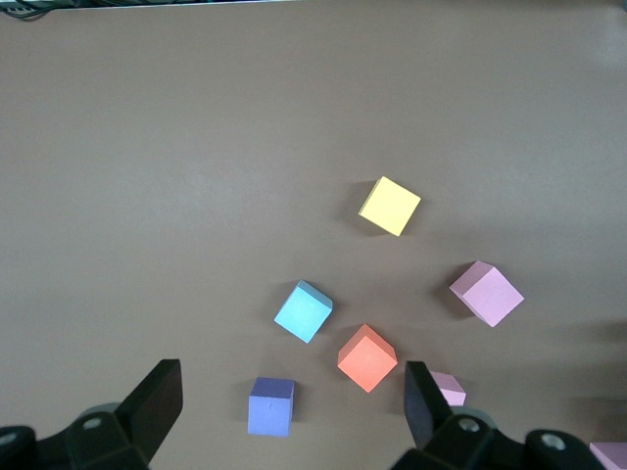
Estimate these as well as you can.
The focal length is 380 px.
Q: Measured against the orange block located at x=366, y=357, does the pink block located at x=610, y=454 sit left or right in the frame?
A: right
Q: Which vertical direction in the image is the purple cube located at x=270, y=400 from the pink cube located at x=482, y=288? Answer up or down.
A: down
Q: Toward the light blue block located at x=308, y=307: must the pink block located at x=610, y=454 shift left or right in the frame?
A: left
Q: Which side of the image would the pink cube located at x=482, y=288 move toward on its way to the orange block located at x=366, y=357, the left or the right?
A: left
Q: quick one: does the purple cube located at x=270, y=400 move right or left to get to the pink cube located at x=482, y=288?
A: right
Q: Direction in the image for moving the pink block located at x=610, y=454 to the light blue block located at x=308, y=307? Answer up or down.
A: up
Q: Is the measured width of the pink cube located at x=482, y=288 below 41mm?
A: no
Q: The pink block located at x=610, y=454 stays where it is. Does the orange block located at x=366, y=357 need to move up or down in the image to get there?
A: down
